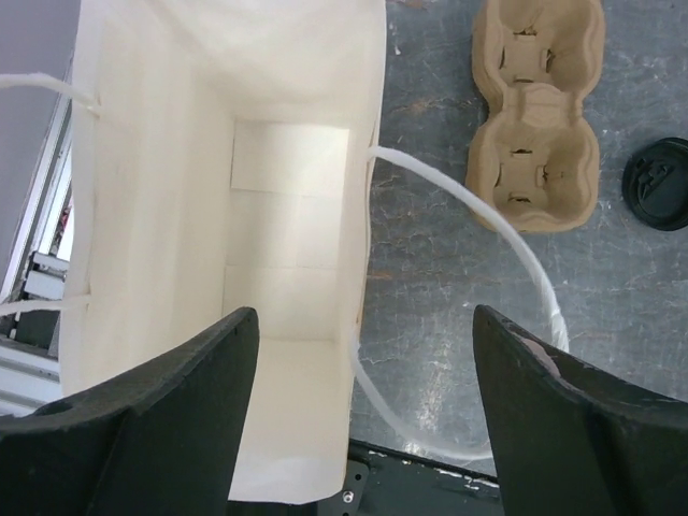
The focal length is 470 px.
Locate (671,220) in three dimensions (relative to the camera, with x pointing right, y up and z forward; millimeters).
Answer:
(335, 38, 454)

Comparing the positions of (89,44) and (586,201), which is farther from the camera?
(586,201)

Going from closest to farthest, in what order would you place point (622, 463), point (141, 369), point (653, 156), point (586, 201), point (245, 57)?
1. point (622, 463)
2. point (141, 369)
3. point (245, 57)
4. point (586, 201)
5. point (653, 156)

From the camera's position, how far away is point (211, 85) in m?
0.340

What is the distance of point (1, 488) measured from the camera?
0.170 ft

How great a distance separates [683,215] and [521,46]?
0.240 meters

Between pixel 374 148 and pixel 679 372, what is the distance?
0.477 metres

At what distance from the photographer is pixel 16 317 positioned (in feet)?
1.524

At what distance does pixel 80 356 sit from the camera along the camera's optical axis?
0.638 feet

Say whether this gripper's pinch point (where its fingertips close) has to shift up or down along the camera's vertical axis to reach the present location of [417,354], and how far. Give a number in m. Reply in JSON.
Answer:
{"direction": "down", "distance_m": 0.077}

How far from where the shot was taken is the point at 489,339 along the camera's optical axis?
0.418ft

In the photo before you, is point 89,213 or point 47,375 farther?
point 47,375

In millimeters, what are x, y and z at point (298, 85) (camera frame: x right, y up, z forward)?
(-32, 123, 333)

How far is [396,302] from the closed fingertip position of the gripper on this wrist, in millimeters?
314

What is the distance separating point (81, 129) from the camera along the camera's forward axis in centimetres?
18.6

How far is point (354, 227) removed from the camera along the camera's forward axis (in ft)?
0.675

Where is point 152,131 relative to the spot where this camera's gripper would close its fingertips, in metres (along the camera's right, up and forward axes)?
(-0.104, 0.083, 0.092)

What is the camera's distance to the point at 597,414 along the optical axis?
2.67 inches

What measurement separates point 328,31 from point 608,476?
235 millimetres

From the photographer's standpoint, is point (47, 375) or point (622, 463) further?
point (47, 375)

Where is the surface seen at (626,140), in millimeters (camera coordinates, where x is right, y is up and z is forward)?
(290, 121, 458)

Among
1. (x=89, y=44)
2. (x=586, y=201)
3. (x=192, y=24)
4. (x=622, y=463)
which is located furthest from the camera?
(x=586, y=201)

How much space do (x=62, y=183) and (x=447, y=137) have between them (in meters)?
0.378

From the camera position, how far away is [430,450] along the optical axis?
46.5cm

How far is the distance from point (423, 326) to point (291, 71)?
270 millimetres

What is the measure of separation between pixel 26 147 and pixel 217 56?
0.949 ft

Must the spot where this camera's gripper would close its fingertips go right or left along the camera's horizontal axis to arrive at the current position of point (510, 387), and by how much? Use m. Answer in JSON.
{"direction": "right", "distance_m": 0.033}
